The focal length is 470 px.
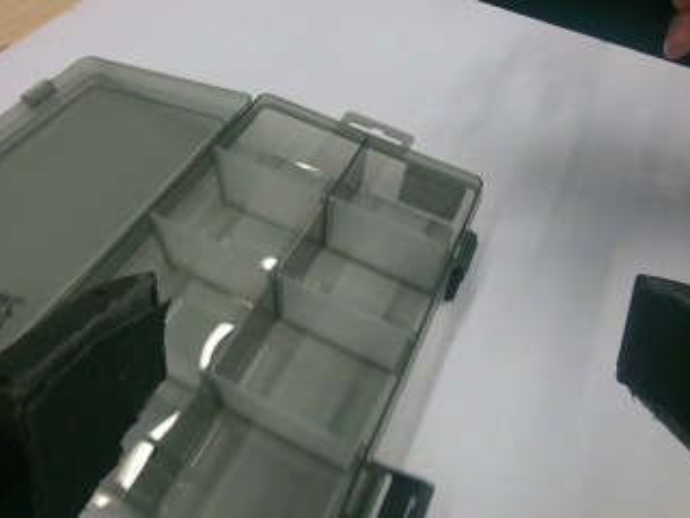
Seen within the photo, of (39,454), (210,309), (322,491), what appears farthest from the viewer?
(210,309)

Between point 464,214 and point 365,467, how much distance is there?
0.14 m

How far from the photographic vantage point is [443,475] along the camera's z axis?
0.20 meters

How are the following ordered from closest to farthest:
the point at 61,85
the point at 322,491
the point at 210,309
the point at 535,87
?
the point at 322,491, the point at 210,309, the point at 61,85, the point at 535,87

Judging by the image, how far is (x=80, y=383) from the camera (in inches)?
2.52

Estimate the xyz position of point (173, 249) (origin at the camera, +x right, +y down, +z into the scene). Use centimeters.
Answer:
(-8.2, -0.5, 22.5)

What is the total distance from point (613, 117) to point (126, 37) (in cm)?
36.2

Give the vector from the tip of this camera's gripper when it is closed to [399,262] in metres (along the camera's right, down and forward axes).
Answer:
(0.017, -0.006, 0.123)

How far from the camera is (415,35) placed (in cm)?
37.1

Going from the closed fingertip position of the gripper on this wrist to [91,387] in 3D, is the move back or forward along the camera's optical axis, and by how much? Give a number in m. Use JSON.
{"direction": "back", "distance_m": 0.047}

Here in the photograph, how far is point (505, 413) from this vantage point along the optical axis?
0.709 feet

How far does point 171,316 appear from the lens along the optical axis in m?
0.23

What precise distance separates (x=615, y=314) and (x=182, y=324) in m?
0.23

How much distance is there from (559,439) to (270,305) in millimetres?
145

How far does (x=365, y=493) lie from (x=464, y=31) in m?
0.36

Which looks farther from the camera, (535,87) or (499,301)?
(535,87)

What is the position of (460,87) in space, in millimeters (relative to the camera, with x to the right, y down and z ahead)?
(85, -126, 341)

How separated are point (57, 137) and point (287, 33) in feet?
0.59

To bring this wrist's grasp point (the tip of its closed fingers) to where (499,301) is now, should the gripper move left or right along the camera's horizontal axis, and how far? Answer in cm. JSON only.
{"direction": "right", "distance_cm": 7.1}

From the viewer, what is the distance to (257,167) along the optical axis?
230mm

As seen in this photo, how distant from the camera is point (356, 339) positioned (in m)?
0.21

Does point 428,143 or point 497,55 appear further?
point 497,55

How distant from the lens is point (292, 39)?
35.6 centimetres

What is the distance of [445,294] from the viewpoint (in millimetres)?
236

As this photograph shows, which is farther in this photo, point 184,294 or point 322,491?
point 184,294

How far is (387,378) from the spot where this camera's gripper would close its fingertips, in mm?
116

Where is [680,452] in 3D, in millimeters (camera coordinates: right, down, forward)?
(156, 90, 214)
